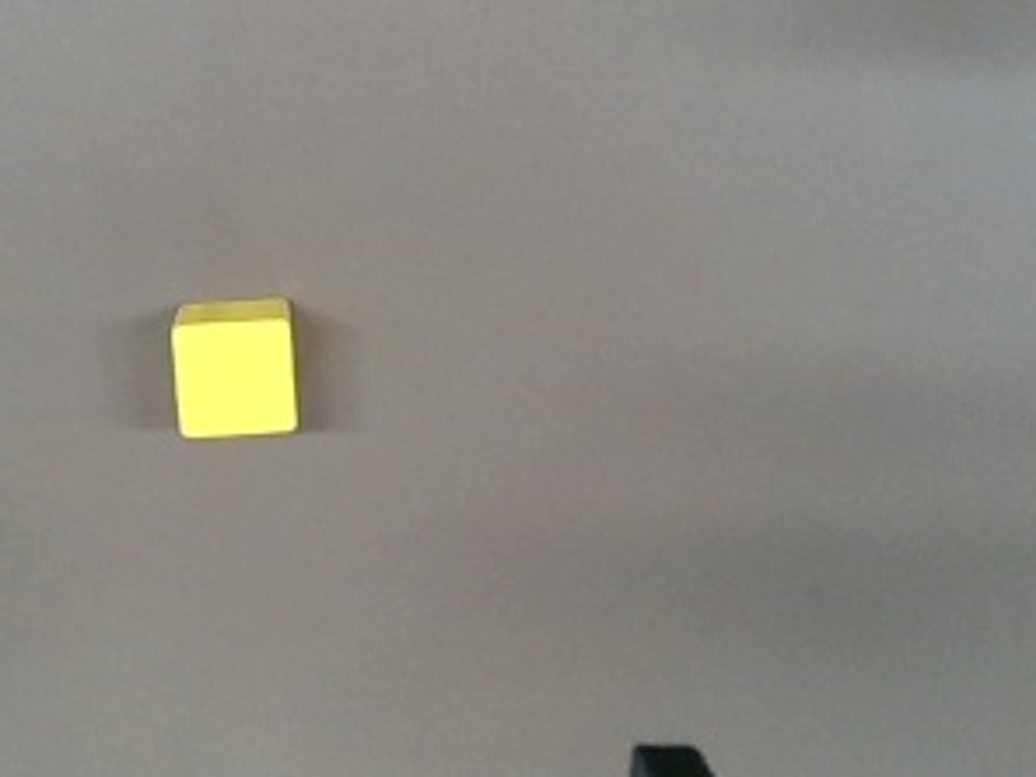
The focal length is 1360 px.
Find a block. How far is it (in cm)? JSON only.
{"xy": [229, 365], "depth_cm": 56.0}
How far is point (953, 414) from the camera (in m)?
0.627
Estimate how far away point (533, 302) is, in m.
0.618
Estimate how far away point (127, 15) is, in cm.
59.4
